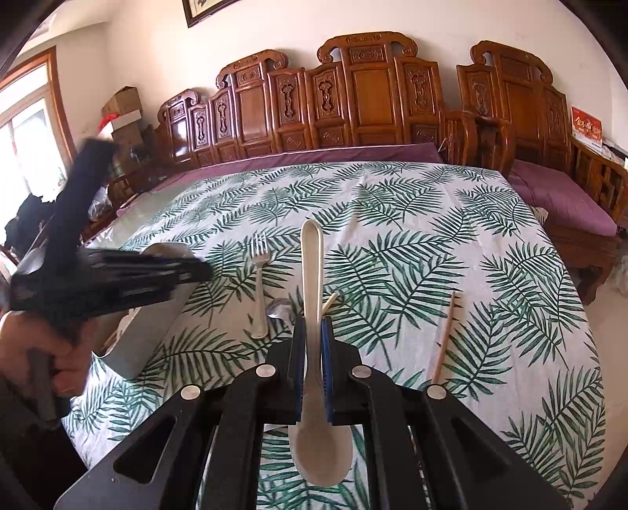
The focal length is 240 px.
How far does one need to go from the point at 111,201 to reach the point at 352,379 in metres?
2.054

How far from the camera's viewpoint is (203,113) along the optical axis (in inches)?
51.52

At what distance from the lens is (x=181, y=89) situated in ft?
4.105

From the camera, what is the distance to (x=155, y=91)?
1.299 metres

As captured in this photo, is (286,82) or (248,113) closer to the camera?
(286,82)

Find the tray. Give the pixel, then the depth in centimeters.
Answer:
(157, 314), 25.1 centimeters

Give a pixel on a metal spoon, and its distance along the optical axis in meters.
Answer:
(281, 308), 0.266 meters

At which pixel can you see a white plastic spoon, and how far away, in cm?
(312, 283), 12.9 cm

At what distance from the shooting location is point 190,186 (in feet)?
2.445

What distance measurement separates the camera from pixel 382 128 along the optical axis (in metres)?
1.024

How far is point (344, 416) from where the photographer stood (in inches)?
2.56

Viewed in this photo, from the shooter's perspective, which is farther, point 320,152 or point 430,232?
point 320,152

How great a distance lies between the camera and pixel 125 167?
55.28 inches

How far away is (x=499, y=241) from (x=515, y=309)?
0.127 meters

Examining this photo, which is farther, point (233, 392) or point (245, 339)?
point (245, 339)

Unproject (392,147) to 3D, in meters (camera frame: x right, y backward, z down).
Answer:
(0.371, -0.990, -0.549)

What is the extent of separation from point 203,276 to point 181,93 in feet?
6.101

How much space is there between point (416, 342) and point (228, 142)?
1.579 m

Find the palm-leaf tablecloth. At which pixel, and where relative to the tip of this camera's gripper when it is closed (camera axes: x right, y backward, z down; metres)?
[393,220], offset (0.123, -0.227, -0.106)

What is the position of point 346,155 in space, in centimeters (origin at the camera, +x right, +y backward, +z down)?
(14.9, -98.5, -48.5)

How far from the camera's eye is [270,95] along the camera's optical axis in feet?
3.677
